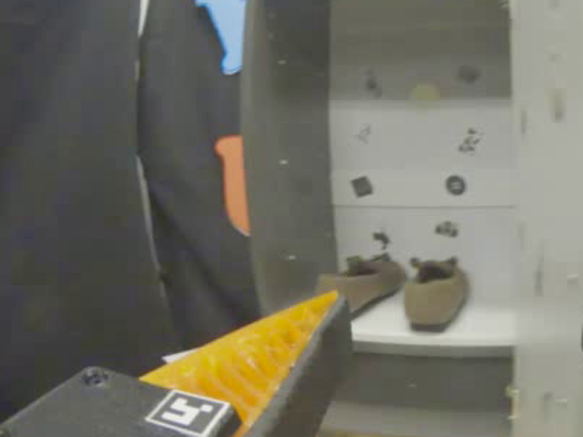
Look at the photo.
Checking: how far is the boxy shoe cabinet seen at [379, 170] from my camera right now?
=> approximately 84.9 centimeters
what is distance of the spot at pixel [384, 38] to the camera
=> approximately 80.2 centimeters
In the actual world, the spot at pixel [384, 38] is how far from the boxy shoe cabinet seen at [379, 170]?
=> approximately 28.1 centimeters
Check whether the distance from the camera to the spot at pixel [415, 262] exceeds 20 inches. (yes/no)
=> yes
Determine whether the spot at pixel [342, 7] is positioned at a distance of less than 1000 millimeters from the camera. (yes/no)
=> yes
